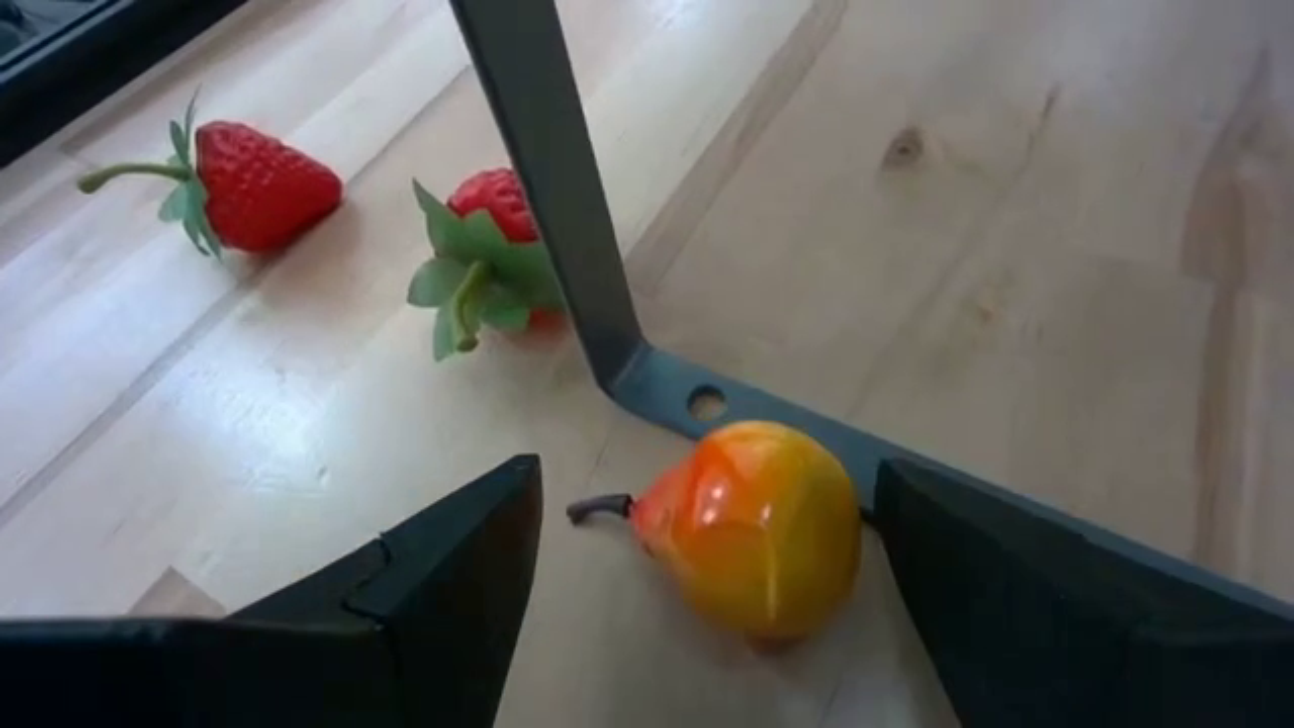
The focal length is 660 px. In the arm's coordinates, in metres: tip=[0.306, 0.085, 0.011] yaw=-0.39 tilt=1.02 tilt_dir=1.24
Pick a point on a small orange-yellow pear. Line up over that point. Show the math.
Small orange-yellow pear: pixel (755, 526)
Spot straight below the gripper: (713, 484)
Offset right in the image ≈ 0.006 m
Offset up in the image ≈ -0.014 m
Image right, in the arm's axes = (cos(yaw), sin(yaw)) = (cos(-0.39), sin(-0.39)) = (0.925, -0.380)
Image up, in the arm's axes = (-sin(yaw), cos(yaw)) = (0.380, 0.925)
Move = offset right * image right + offset up * image up = 0.006 * (0.925, -0.380) + (-0.014) * (0.380, 0.925) = (0.000, -0.015) m
New position = tip + move = (0.306, 0.085) + (0.000, -0.015) = (0.306, 0.070) m
Distance to move = sqrt(0.000^2 + (-0.015)^2) = 0.015 m
Lined up before the move (within 0.02 m)? 0.015 < 0.02, so yes
